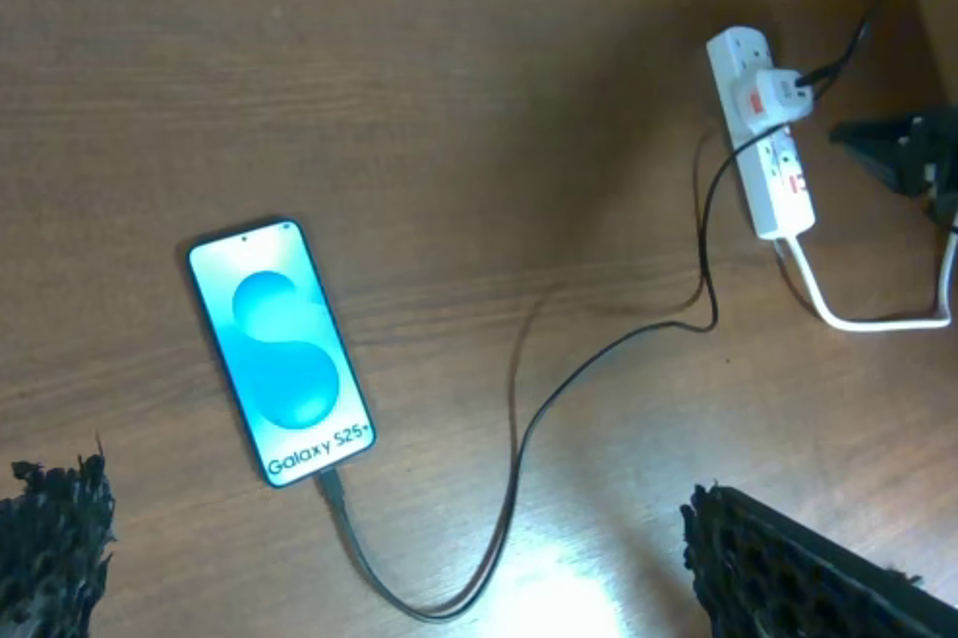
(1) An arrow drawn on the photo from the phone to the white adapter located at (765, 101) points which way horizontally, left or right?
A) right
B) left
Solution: A
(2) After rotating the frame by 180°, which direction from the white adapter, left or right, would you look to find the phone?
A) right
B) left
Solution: A
